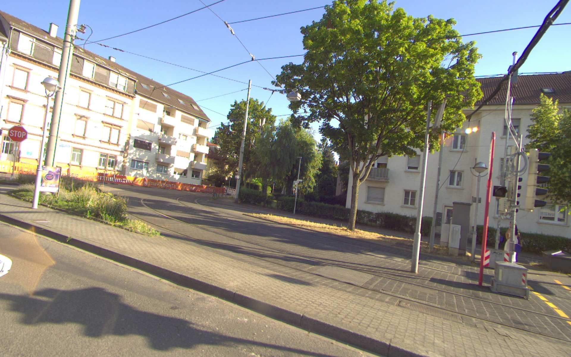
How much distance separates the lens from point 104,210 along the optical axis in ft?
27.0

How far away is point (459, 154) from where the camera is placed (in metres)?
23.6

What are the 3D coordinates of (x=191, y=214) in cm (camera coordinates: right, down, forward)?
(-483, 135, 1495)

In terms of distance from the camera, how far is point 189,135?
48515mm

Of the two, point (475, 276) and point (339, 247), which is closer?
point (475, 276)

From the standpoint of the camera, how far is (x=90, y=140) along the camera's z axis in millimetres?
35604

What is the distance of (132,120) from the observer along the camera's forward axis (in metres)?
39.9

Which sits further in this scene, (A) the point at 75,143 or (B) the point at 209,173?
(B) the point at 209,173

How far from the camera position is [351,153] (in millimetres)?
15217

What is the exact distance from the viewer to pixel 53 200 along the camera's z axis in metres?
9.91

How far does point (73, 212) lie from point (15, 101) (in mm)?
31016

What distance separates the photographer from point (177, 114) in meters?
46.1

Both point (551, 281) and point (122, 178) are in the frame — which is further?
point (122, 178)

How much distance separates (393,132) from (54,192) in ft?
49.6

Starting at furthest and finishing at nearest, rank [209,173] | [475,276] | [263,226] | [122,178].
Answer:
[209,173], [122,178], [263,226], [475,276]

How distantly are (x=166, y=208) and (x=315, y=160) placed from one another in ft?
82.6

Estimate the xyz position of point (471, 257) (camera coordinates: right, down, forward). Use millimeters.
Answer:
(7615, 2801, 12097)

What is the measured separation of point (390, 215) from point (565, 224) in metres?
11.7

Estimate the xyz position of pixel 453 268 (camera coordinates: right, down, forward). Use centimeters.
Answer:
(548, 259, 966)

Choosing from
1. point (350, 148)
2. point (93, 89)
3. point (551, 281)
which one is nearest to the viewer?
point (551, 281)

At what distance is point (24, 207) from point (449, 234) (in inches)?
639

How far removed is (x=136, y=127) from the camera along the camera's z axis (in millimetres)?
40581

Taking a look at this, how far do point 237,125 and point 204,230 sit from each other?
108ft
